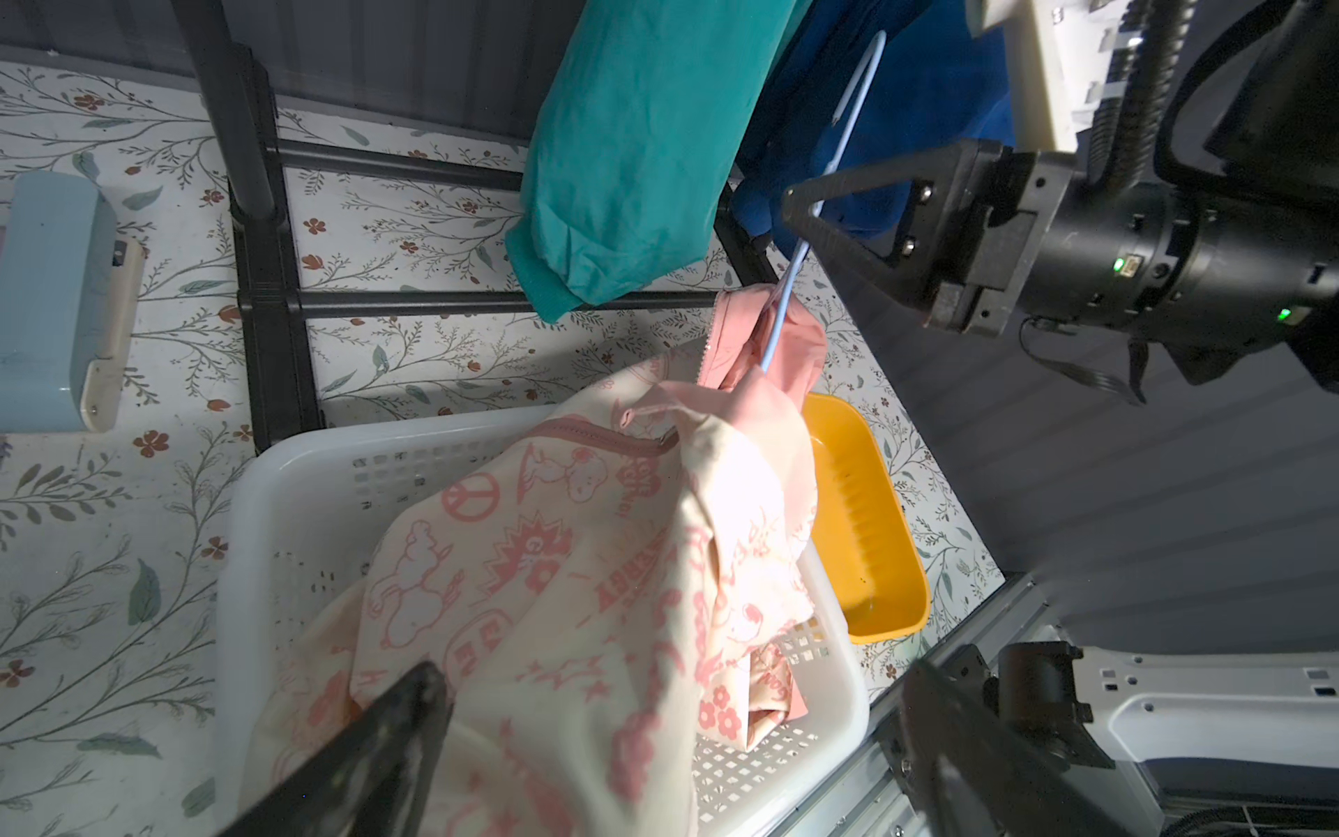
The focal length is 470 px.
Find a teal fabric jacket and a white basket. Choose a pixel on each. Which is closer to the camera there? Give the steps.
Teal fabric jacket: at (662, 74), depth: about 21.0 cm
White basket: at (318, 498), depth: about 26.0 cm
Compare the depths: 21.0 < 26.0
Answer: teal fabric jacket
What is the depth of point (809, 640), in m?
0.34
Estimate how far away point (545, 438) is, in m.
0.27
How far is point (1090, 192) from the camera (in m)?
0.18
